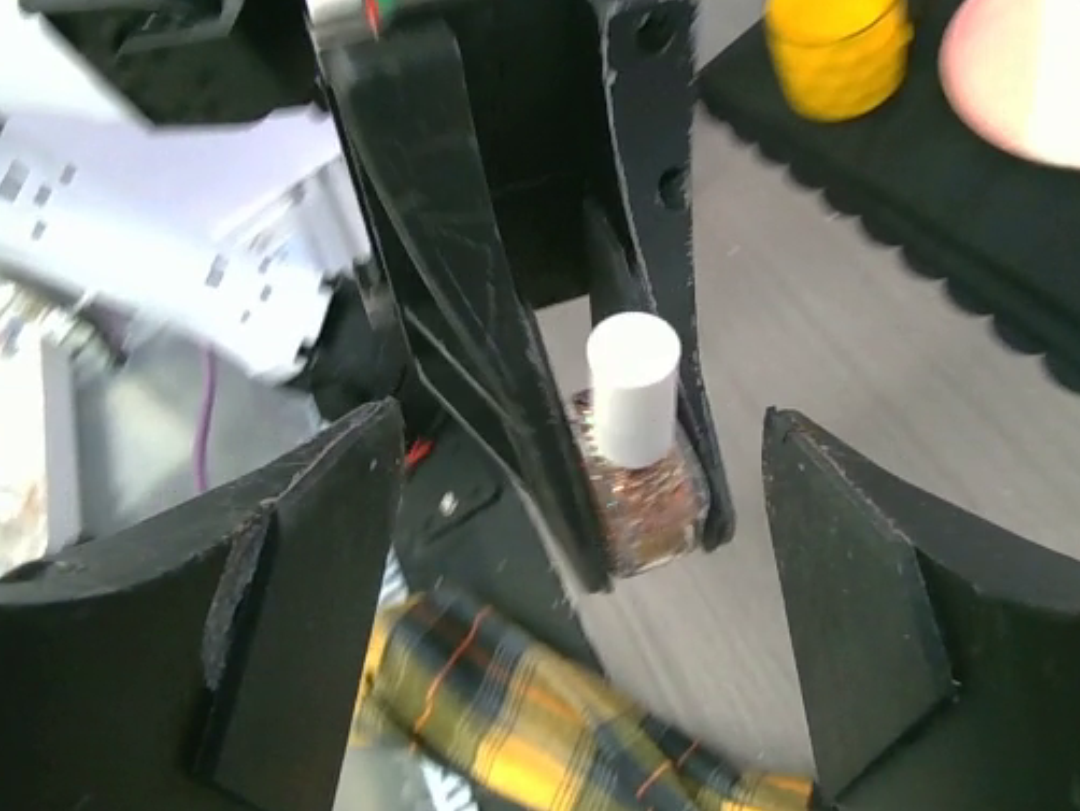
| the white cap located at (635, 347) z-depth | 14 centimetres |
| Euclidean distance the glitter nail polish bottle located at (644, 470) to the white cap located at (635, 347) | 3 centimetres |
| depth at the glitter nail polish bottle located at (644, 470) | 17 centimetres |
